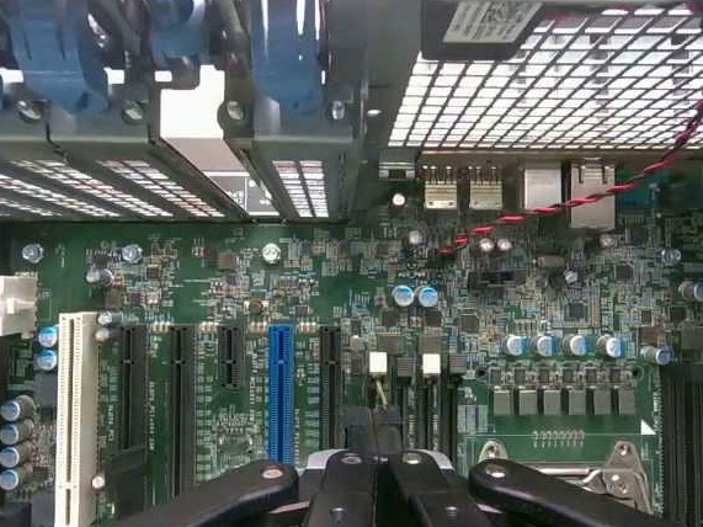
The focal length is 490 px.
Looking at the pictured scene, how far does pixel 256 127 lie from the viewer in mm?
97

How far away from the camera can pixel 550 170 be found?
0.18m

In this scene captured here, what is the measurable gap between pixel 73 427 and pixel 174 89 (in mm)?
151

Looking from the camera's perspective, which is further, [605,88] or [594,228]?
[594,228]

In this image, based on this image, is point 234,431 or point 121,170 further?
point 234,431

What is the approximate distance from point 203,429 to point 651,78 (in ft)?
0.64

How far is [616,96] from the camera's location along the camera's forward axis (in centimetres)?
12.8

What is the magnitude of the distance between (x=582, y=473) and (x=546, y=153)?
131 millimetres

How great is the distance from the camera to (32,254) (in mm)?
200

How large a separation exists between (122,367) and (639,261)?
0.726 feet

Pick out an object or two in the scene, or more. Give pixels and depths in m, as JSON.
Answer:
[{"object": "green motherboard", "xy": [325, 281], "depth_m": 0.205}]

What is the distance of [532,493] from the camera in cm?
9.3

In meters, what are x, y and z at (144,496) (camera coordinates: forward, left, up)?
(0.197, 0.086, -0.097)

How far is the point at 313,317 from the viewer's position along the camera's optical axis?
0.670 ft

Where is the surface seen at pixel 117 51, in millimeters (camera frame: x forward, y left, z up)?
(90, 44, 40)

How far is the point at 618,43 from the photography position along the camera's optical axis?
10.2 cm

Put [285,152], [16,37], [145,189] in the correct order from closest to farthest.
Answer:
[16,37] < [285,152] < [145,189]

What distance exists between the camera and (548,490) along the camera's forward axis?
93 millimetres
